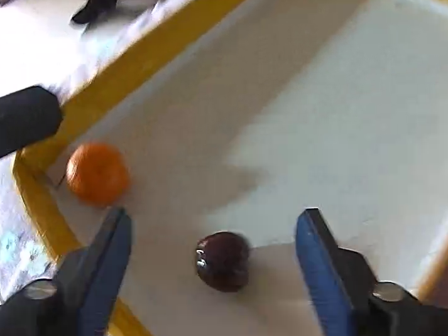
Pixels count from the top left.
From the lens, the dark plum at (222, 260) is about 16.7 cm away.
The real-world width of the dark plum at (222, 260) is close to 2.5 cm.
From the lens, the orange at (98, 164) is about 21.5 cm away.
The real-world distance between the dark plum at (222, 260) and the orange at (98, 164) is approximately 9.3 cm.
